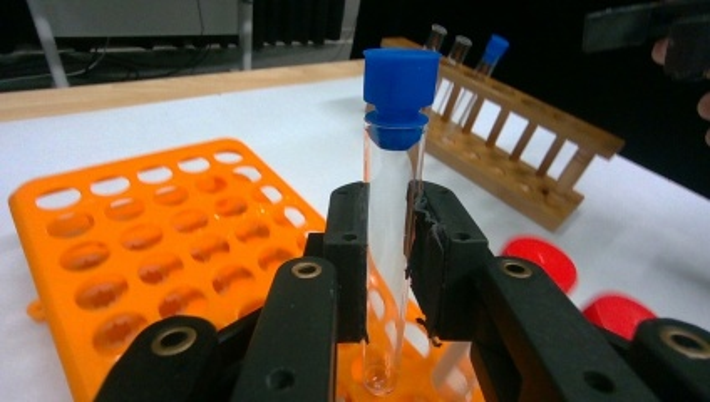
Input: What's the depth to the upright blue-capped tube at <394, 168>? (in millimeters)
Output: It's about 77 mm away.
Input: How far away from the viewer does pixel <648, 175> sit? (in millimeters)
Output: Maybe 454 mm.
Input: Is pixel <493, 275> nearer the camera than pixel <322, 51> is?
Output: yes
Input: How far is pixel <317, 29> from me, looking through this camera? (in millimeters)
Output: Looks like 2492 mm.
